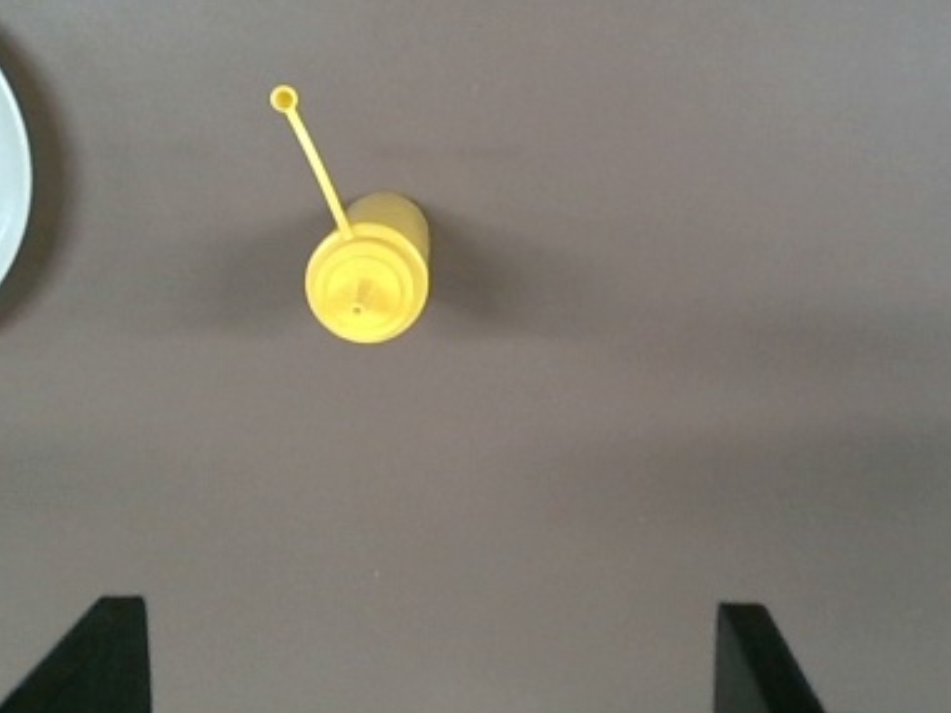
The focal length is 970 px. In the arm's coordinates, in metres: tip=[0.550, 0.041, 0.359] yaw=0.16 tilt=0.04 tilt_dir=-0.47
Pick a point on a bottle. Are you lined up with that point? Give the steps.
Bottle: at (369, 276)
Spot straight below the gripper: (455, 290)
Offset right in the image ≈ -0.032 m
Offset up in the image ≈ 0.030 m
Image right, in the arm's axes = (cos(yaw), sin(yaw)) = (cos(0.16), sin(0.16)) = (0.987, 0.159)
Image up, in the arm's axes = (-sin(yaw), cos(yaw)) = (-0.159, 0.987)
Move = offset right × image right + offset up × image up = -0.032 × (0.987, 0.159) + 0.030 × (-0.159, 0.987) = (-0.036, 0.025) m
New position = tip + move = (0.550, 0.041) + (-0.036, 0.025) = (0.514, 0.066) m
Distance to move = √((-0.036)² + 0.025²) = 0.044 m
Lined up (within 0.02 m)? 0.044 ≥ 0.02, so no
